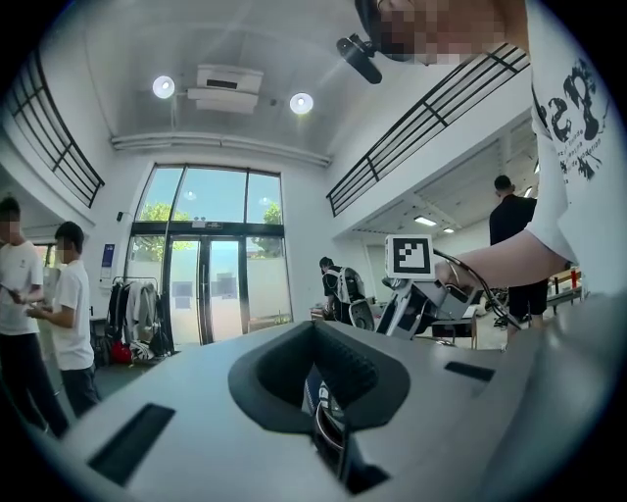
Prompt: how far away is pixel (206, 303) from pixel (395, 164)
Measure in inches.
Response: Estimated: 213.8 in.

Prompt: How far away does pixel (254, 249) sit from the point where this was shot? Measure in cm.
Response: 368.0 cm, roughly.

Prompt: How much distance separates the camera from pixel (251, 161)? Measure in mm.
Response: Roughly 4040 mm.

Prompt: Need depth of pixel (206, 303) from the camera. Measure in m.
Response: Estimated at 2.835 m.

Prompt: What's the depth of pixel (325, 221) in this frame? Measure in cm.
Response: I'd estimate 468.1 cm.

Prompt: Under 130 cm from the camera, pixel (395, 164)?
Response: no

